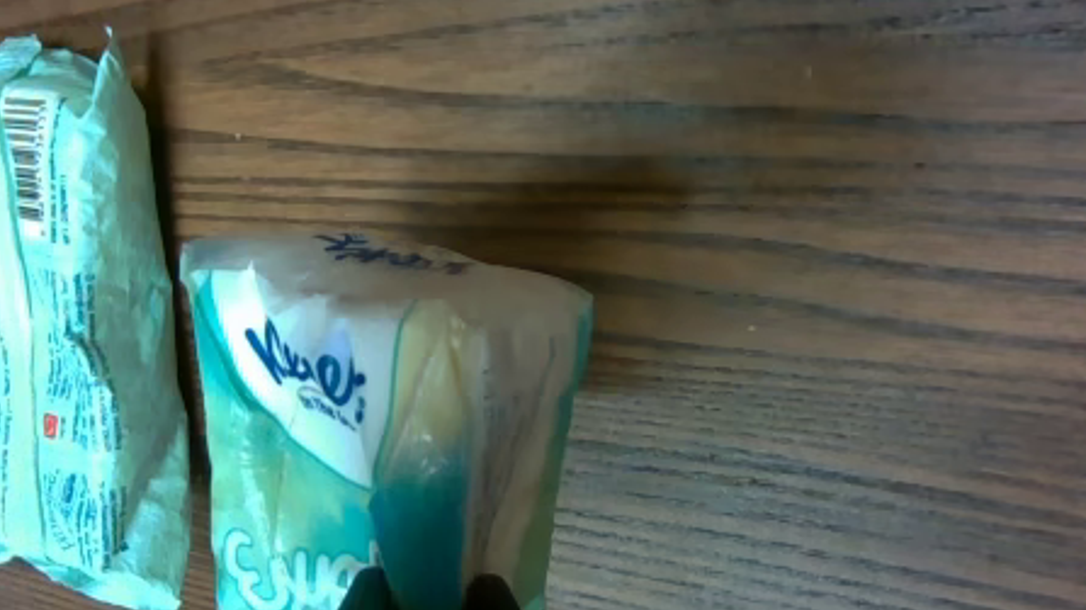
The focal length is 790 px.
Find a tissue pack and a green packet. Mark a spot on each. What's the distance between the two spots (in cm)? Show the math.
Tissue pack: at (343, 426), depth ≈ 9.0 cm
Green packet: at (27, 305), depth ≈ 17.0 cm
Gap in the image plane ≈ 8.1 cm
Depth gap = 17.0 - 9.0 = 8.0 cm
Total distance = √(gap in the image plane² + depth gap²) = √(8.1² + 8.0²) = 11.4 cm
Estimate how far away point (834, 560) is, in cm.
14.4
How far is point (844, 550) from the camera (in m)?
0.143
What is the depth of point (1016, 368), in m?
0.124
